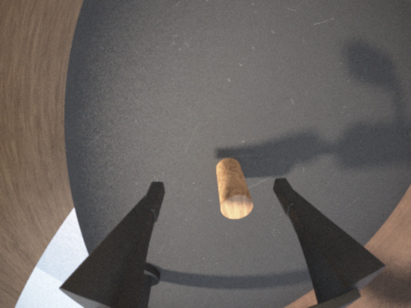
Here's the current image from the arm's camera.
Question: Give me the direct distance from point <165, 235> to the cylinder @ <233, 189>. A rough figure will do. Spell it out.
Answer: sixteen centimetres

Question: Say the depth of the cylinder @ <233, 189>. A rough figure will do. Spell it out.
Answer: fourteen centimetres

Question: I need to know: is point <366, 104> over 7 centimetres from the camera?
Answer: yes

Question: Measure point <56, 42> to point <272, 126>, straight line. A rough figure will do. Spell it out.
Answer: sixty-one centimetres

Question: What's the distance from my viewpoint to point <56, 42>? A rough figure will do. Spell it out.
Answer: thirty-three centimetres

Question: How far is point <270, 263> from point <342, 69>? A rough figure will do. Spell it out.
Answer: thirty-four centimetres

